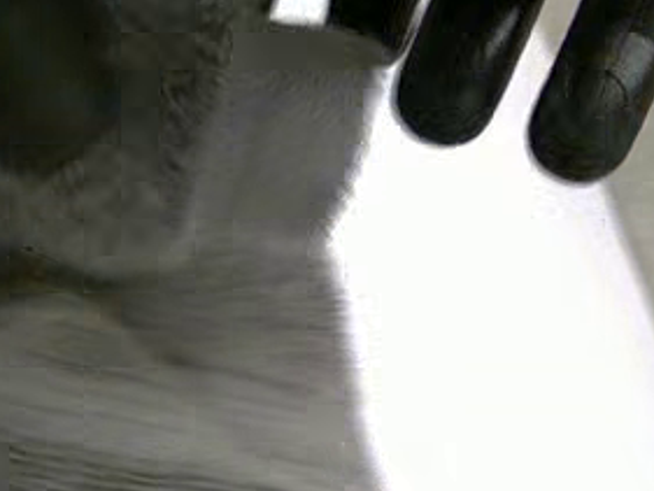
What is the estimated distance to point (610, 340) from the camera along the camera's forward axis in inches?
22.06

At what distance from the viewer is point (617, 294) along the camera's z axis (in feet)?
2.00

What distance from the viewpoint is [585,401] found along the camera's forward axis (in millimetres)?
483

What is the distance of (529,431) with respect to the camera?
0.42m

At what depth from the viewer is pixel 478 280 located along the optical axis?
44.4cm

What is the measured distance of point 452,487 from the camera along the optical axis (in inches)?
13.68

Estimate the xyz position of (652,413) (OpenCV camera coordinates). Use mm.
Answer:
(193, 99, 559)

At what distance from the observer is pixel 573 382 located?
48.3 centimetres

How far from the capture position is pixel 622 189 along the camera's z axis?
69.3cm

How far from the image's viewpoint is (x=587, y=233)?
0.62 m
